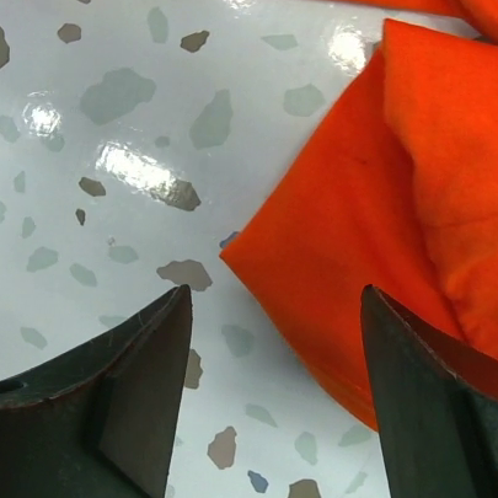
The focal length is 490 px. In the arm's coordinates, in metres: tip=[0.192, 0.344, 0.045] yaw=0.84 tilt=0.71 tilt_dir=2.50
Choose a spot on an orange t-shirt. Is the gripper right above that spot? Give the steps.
Orange t-shirt: pixel (492, 186)
Where the gripper would land: (282, 278)
Gap right in the image ≈ 0.060 m
Gap up in the image ≈ 0.036 m
Image right, in the arm's axes = (cos(yaw), sin(yaw)) = (cos(0.84), sin(0.84)) = (0.667, 0.745)
Image up, in the arm's axes = (-sin(yaw), cos(yaw)) = (-0.745, 0.667)
Move = gap right · image right + gap up · image up = 0.060 · (0.667, 0.745) + 0.036 · (-0.745, 0.667) = (0.013, 0.069) m
Goal = tip + move = (0.192, 0.344) + (0.013, 0.069) = (0.205, 0.413) m
Distance to move = √(0.013² + 0.069²) = 0.070 m
Lined up (within 0.02 m)? 0.070 ≥ 0.02, so no
